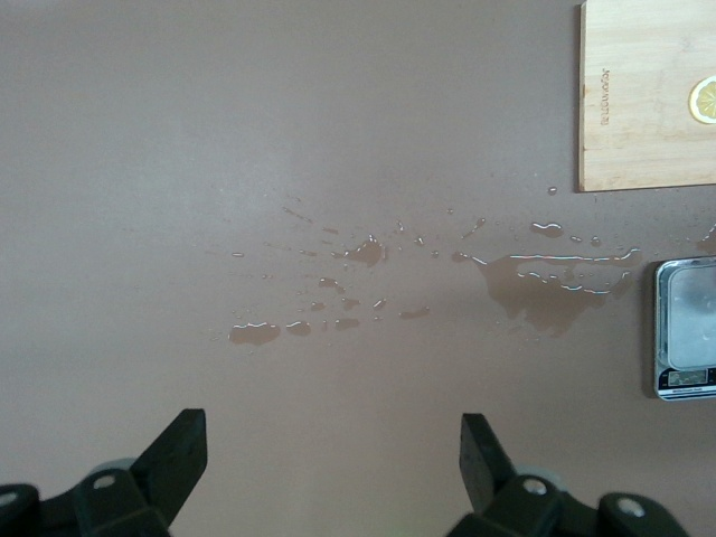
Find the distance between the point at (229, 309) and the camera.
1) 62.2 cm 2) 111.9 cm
1)
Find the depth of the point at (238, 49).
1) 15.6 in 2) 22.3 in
2)
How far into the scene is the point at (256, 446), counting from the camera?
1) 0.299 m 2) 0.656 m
2)
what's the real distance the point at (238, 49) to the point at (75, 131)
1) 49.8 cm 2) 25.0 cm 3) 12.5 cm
2)
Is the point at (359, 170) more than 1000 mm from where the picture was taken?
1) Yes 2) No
2)
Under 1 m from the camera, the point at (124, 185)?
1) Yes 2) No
1)
